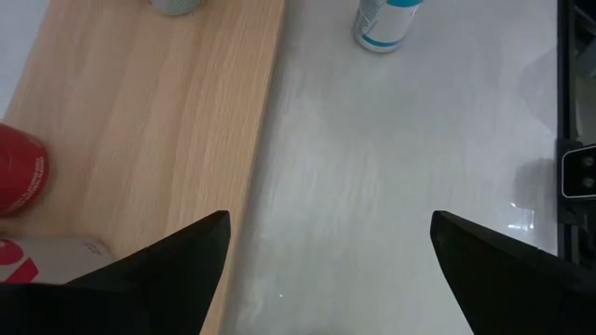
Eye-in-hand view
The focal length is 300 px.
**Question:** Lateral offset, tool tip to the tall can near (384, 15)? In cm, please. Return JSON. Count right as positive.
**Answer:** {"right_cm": 5.9}

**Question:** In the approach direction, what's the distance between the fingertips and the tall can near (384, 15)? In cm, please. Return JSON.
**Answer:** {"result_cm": 18.5}

